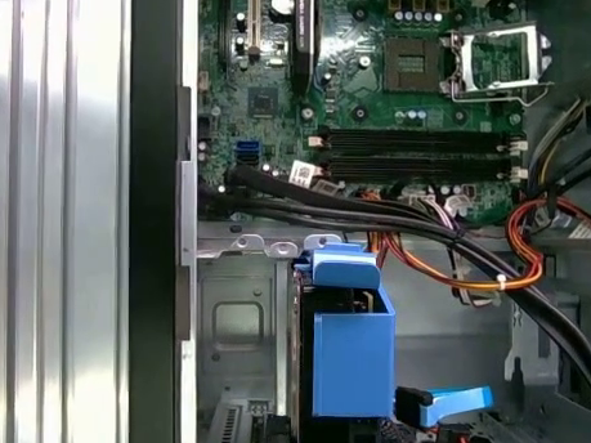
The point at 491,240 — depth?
37.1 cm
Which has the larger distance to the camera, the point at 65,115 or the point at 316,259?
the point at 65,115
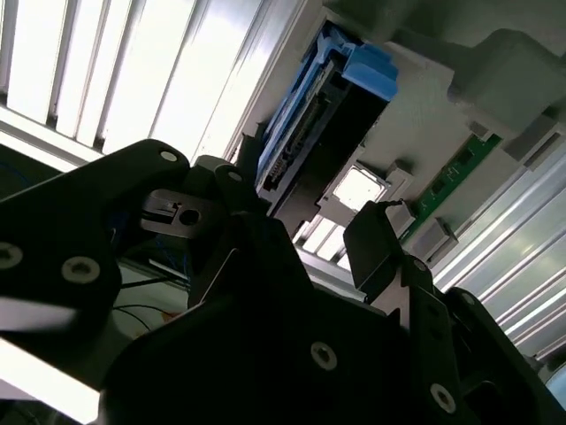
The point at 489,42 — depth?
11.8 cm
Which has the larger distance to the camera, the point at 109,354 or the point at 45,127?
the point at 45,127
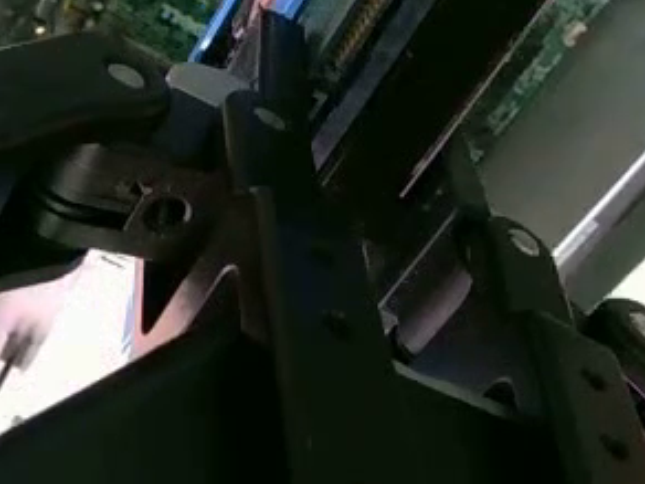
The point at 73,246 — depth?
10.5 cm
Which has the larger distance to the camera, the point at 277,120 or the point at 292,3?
the point at 292,3
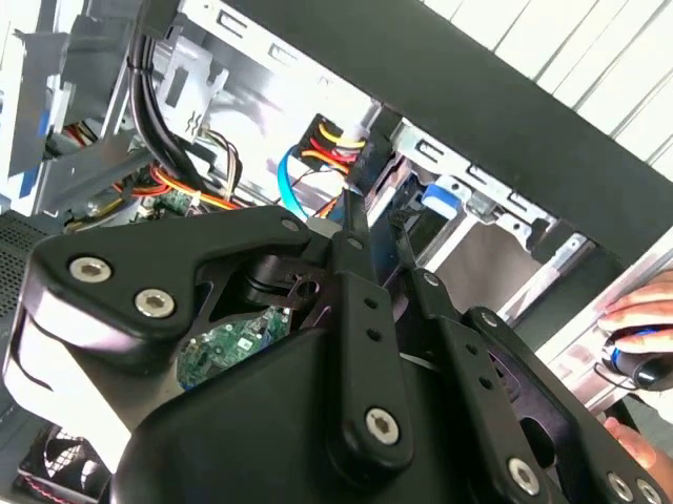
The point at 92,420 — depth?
6.8 cm
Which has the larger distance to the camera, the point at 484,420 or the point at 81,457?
the point at 81,457
